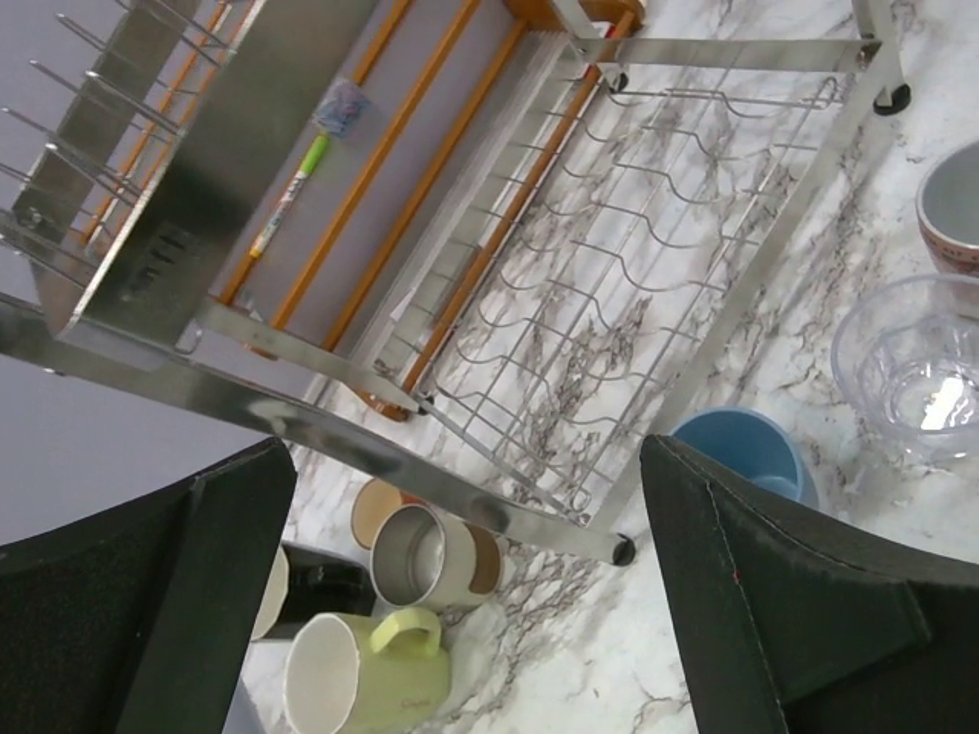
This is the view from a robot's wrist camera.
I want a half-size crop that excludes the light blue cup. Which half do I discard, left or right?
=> right
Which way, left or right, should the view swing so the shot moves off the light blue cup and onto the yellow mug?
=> left
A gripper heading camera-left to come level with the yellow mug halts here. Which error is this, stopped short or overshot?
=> stopped short
